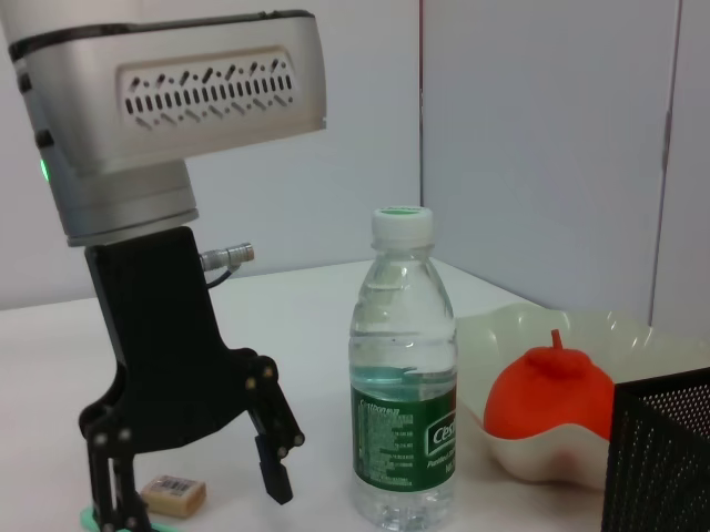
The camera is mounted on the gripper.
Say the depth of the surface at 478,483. 41.7 centimeters
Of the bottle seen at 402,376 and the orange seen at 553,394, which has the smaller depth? the bottle
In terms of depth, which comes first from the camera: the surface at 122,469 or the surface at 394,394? the surface at 122,469
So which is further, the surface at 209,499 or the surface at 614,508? the surface at 209,499
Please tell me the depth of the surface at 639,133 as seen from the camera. 57.9 centimeters
